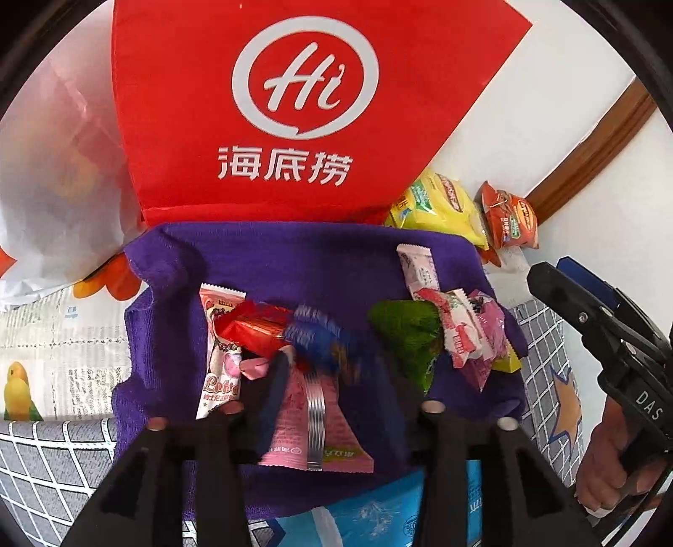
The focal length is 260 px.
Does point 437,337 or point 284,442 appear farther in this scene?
point 437,337

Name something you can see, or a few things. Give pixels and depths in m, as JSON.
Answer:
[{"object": "blue wrapper", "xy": [319, 336], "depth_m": 0.150}]

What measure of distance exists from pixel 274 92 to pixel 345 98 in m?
0.042

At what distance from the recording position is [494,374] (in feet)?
0.733

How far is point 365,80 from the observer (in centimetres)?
11.3

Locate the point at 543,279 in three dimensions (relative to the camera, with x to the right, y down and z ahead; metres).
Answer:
(0.107, -0.006, 0.098)

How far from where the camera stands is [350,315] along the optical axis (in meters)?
0.222

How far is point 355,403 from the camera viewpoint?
0.184m

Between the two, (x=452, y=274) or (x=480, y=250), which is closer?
(x=452, y=274)

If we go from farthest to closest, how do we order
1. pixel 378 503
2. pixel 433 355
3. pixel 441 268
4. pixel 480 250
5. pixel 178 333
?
pixel 480 250, pixel 441 268, pixel 433 355, pixel 178 333, pixel 378 503

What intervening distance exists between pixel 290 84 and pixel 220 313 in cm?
15.3

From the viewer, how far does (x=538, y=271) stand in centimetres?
10.0

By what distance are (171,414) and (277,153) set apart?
17.9cm

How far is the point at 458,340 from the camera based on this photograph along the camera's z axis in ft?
0.504

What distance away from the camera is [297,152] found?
0.155 metres

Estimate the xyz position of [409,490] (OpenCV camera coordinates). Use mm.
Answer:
(48, 123, 120)

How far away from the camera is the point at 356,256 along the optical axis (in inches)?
9.70

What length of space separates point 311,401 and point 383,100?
0.183 m
